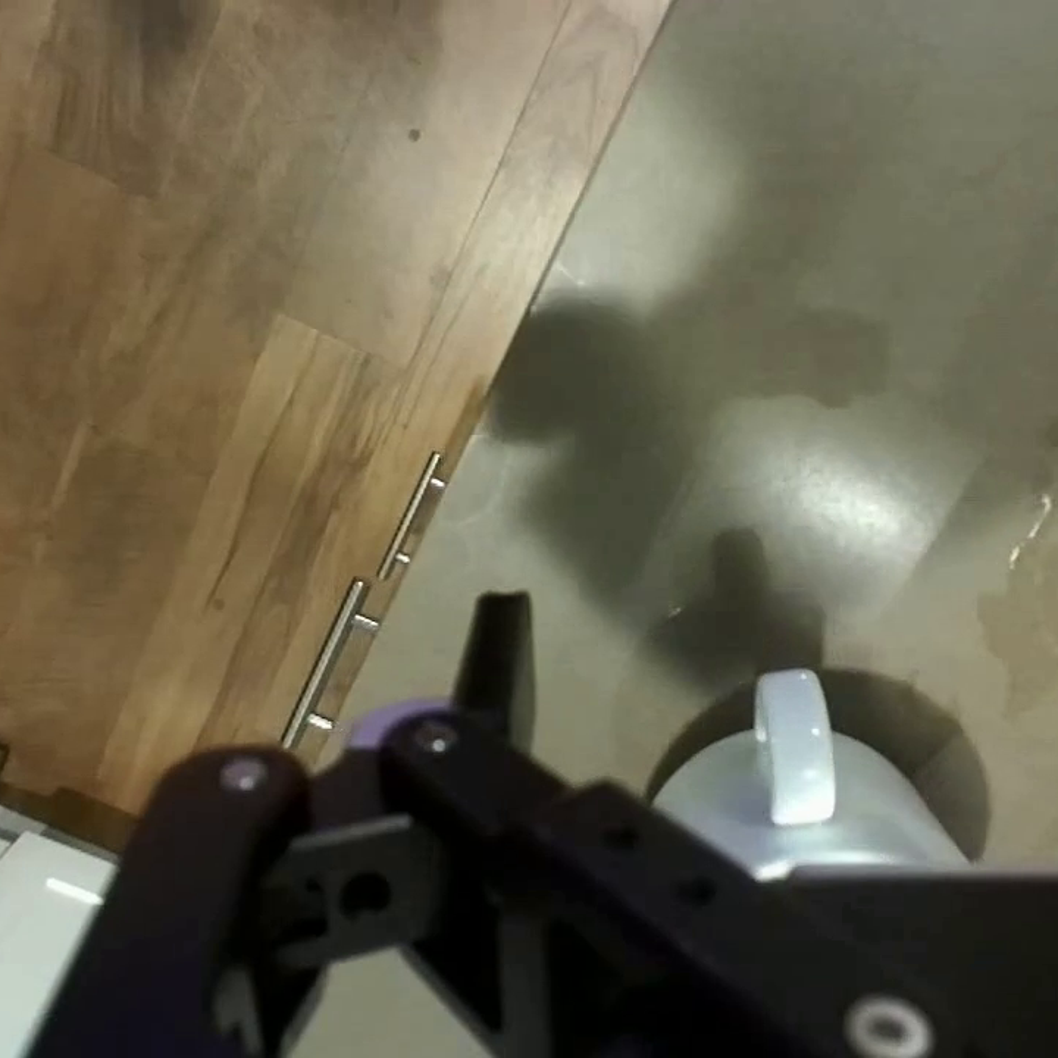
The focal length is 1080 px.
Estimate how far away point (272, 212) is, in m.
1.122
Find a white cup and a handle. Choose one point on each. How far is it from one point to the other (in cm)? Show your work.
White cup: pixel (794, 798), depth ~ 22.4 cm
Handle: pixel (788, 700), depth ~ 22.6 cm
Gap across the image ~ 2.0 cm
Depth gap = 22.6 - 22.4 = 0.2 cm
Distance = sqrt(gap across the image**2 + depth gap**2) = sqrt(2.0**2 + 0.2**2) = 2.0 cm
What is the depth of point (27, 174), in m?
1.105
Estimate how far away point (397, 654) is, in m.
0.274
